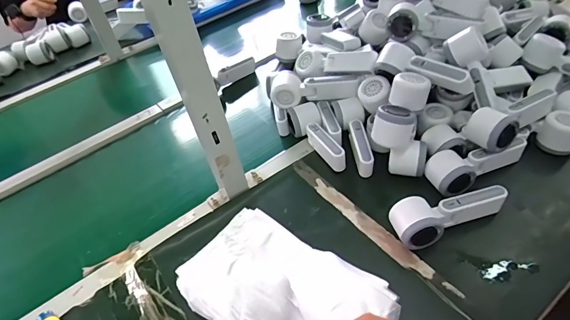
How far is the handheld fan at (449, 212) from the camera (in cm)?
53.2
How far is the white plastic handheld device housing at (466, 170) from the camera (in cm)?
59.6
